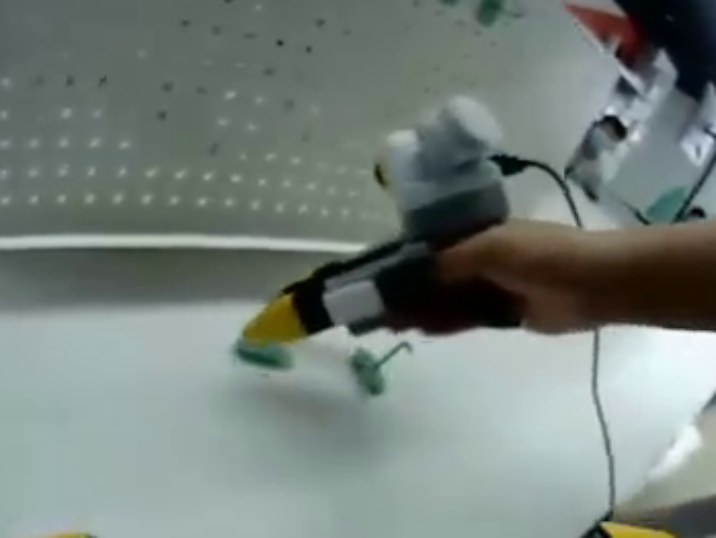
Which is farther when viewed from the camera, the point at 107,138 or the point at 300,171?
the point at 300,171

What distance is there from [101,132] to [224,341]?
19.7 cm

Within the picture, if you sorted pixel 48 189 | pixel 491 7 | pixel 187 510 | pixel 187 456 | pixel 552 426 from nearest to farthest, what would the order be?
pixel 187 510, pixel 187 456, pixel 48 189, pixel 491 7, pixel 552 426

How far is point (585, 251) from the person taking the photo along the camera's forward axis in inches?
8.60

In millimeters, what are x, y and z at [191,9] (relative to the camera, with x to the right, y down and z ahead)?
(-116, -195, 262)

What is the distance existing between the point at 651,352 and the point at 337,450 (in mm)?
718

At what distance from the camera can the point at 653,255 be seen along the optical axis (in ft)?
0.650

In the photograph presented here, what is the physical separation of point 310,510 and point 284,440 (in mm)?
53

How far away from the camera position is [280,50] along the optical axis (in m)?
0.316

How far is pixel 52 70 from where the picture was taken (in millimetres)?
236

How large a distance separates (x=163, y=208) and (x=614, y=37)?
4.976 m

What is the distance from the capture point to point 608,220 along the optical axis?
1.645 meters

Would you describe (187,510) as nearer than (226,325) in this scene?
Yes

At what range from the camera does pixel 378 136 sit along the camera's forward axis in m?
0.417

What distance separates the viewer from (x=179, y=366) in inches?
11.40

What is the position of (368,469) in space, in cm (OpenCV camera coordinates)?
(0.8, 13.9, 28.2)

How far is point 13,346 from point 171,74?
0.231 m

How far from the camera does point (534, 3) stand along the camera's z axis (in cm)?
37.3

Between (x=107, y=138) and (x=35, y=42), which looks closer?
(x=35, y=42)

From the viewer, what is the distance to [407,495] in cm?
27.5

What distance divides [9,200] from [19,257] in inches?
2.15

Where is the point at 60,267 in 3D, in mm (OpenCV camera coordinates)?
(-253, -10, 312)

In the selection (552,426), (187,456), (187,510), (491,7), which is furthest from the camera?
(552,426)
